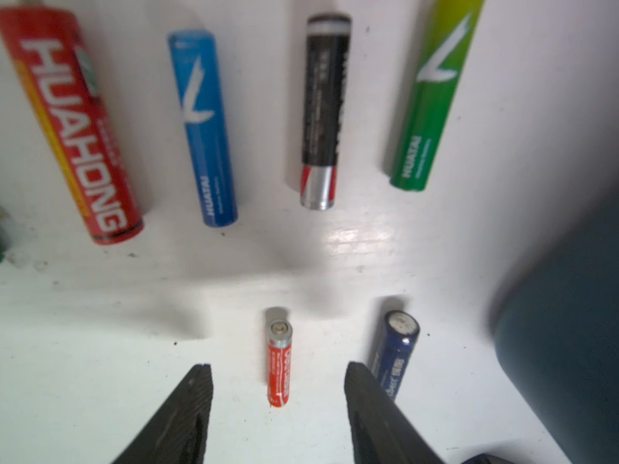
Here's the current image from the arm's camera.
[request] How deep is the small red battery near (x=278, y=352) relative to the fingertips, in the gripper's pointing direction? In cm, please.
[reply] ~0.9 centimetres
